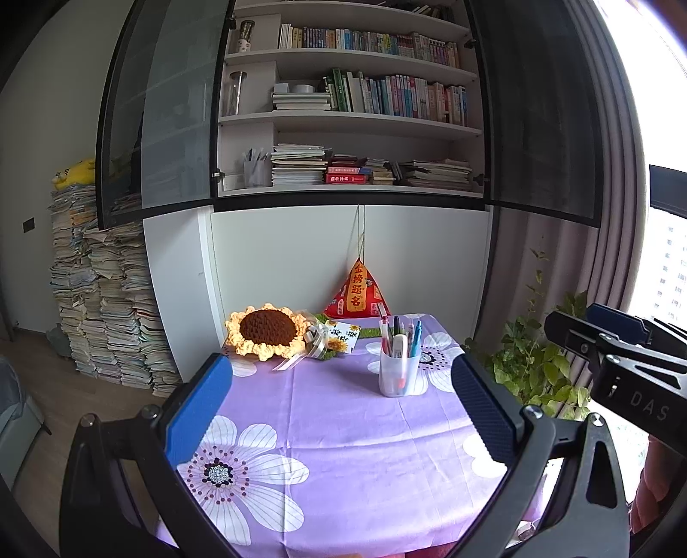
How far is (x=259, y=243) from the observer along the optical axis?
2.758ft

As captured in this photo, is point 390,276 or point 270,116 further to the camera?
point 390,276

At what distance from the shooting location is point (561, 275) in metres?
0.646

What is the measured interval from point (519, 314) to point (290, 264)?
0.887m

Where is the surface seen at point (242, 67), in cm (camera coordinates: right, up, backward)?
(-37.8, 78.9, -68.0)

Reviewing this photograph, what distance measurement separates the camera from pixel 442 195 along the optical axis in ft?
2.942

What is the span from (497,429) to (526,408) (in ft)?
0.040

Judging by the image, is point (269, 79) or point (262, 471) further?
point (269, 79)

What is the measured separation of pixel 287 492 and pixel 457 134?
122.4 centimetres

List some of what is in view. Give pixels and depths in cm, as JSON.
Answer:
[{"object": "purple cloth", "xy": [344, 429], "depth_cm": 37.9}, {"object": "red pyramid-shaped charm", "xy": [357, 292], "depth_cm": 81.1}, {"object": "leafy plant", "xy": [537, 365], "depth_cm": 61.7}, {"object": "translucent pen cup", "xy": [399, 371], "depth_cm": 42.9}, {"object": "open bookcase", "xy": [357, 125], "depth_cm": 90.6}, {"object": "crocheted sunflower", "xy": [267, 329], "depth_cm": 55.5}]

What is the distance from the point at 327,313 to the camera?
83.2 centimetres

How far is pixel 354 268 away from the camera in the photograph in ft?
2.811

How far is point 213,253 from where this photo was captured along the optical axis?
32.48 inches

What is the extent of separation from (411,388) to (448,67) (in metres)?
1.128

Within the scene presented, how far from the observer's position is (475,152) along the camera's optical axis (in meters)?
0.905

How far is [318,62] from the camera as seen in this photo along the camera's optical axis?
0.751 m

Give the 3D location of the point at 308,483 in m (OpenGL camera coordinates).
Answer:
(-0.050, -0.278, -0.280)

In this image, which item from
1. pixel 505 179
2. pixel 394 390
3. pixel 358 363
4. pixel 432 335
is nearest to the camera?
pixel 394 390
